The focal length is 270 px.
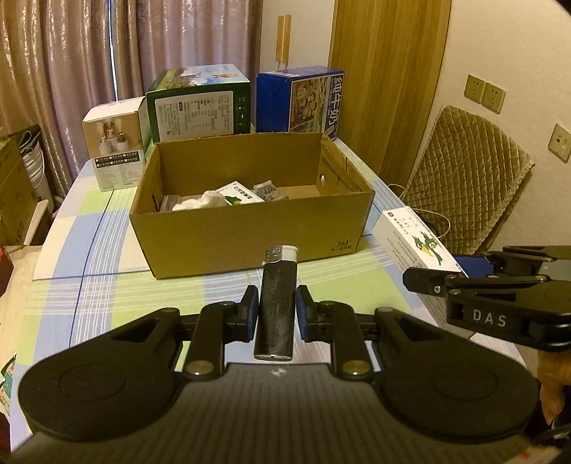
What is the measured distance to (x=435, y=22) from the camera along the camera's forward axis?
0.630 m

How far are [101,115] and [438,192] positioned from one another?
1.080 m

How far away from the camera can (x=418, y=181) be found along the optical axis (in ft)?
3.170

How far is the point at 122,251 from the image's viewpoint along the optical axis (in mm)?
416

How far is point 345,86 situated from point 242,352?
2.569 ft

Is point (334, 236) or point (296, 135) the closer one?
point (334, 236)

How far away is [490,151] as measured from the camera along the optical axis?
64.0 cm

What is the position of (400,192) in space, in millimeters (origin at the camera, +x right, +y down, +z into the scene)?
(553, -155, 1123)

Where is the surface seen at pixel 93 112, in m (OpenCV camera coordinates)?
(-0.410, -0.252, 0.445)

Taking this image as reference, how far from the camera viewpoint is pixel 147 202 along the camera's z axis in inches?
14.29

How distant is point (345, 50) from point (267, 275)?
0.773m

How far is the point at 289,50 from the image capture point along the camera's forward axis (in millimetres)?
907

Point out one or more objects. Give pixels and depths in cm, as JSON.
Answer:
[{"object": "blue milk carton", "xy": [300, 100], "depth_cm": 54.9}, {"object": "white carton", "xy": [114, 150], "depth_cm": 48.1}, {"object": "open cardboard box", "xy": [250, 228], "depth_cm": 35.2}, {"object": "quilted chair", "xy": [468, 178], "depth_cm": 74.4}, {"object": "black lighter", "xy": [276, 307], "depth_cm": 14.9}, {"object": "green carton", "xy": [200, 104], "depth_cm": 45.5}]

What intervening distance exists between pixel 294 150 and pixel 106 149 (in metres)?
0.408

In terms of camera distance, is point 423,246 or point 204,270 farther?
point 204,270

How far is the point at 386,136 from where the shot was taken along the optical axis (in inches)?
36.24

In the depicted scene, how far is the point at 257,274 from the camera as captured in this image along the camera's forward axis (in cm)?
41.0

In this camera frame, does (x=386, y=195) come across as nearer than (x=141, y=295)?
No
